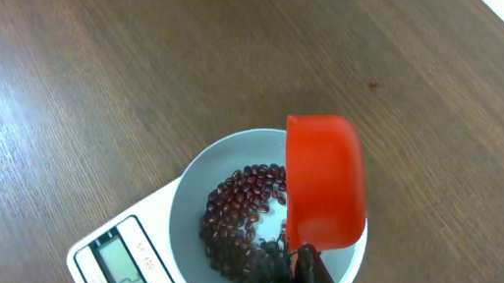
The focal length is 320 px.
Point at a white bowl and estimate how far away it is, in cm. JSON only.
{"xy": [251, 147], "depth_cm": 23.3}
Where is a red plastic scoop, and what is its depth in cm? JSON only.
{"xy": [327, 212], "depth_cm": 11.0}
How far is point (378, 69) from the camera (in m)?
0.355
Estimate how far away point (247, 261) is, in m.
0.228
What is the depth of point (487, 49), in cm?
38.2
